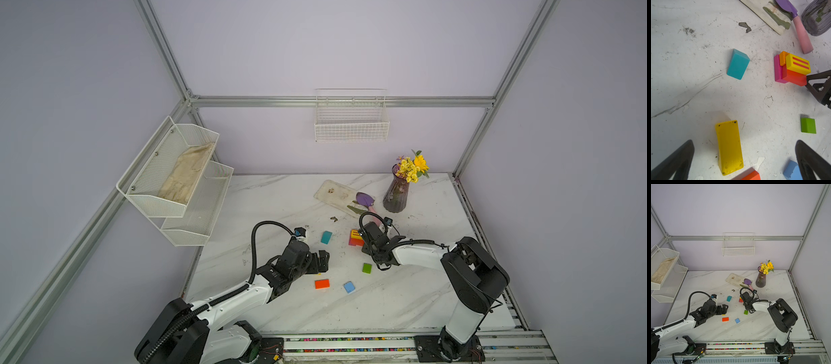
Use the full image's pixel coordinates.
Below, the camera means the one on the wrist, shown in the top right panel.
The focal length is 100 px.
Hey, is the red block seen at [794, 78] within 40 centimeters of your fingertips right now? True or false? true
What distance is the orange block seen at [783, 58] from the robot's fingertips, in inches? About 7.4 inches straight-line.
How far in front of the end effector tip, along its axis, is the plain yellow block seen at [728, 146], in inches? Approximately 1.0 inches.
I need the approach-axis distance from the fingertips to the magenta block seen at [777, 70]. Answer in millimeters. Something like 160 millimeters.
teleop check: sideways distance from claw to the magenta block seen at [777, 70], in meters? Roughly 0.076 meters to the right.
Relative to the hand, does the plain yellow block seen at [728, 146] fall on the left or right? My answer: left.
